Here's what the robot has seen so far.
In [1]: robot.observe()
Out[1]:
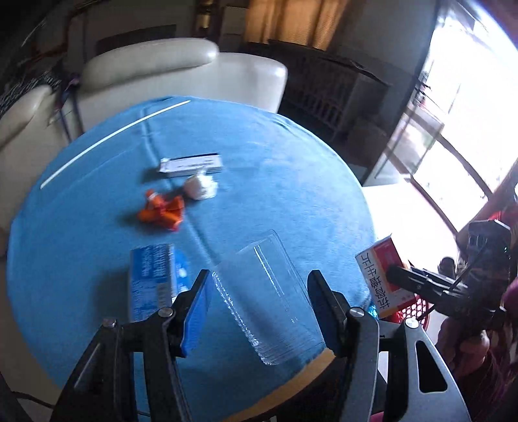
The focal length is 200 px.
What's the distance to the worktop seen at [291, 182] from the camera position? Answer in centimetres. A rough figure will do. 38
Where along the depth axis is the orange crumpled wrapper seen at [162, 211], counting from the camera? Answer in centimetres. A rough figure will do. 26
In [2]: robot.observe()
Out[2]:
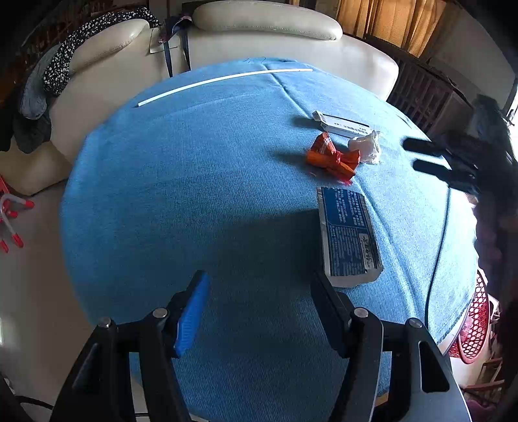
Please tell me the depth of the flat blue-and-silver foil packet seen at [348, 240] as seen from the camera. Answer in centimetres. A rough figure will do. 15
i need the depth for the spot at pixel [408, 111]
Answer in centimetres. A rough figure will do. 134
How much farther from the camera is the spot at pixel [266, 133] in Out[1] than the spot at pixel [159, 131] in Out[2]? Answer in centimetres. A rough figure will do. 23
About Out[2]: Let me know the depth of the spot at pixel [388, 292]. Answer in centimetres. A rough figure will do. 17
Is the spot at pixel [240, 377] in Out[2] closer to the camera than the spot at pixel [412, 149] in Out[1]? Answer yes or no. yes
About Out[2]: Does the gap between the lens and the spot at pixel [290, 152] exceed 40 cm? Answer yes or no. no
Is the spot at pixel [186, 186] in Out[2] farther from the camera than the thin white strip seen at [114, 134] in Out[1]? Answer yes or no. no
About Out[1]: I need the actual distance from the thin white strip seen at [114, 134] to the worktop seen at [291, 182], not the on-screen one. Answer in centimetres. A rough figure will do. 50
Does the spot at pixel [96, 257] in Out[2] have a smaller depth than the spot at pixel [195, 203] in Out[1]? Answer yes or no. yes
